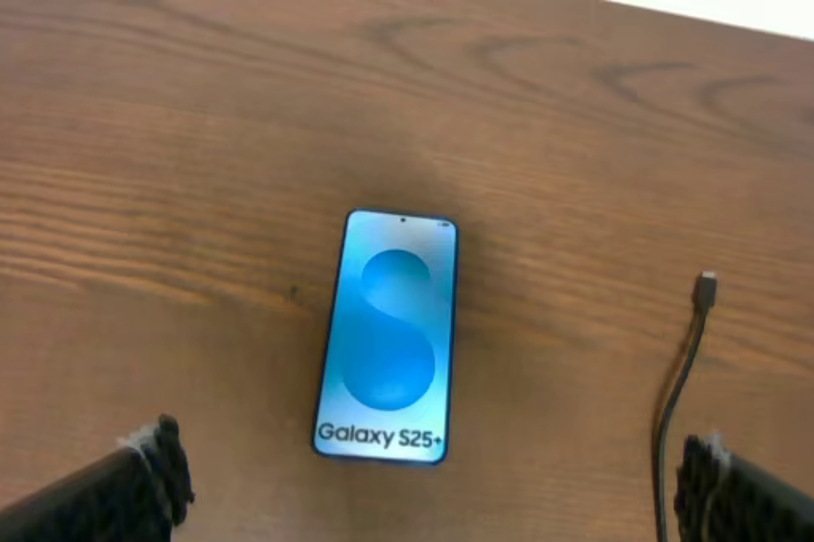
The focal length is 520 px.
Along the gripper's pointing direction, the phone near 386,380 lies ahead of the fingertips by 6.9 inches.
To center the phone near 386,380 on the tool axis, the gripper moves 1.1 inches to the left and 4.2 inches down.
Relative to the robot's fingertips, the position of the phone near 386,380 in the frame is higher.
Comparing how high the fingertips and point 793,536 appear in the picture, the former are higher.
